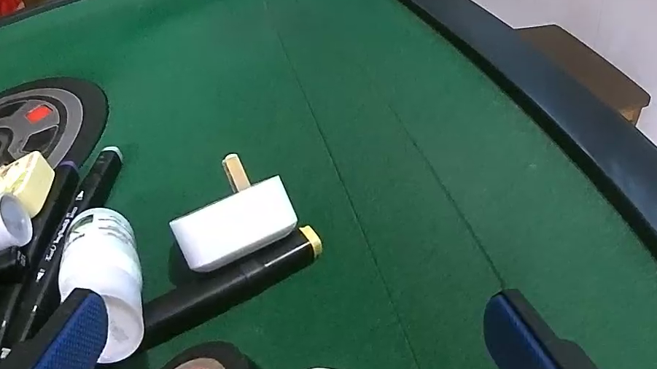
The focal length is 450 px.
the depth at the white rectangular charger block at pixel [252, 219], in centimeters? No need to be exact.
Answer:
That's 19 centimeters.
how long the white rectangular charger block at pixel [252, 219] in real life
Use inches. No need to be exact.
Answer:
About 2 inches, I think.
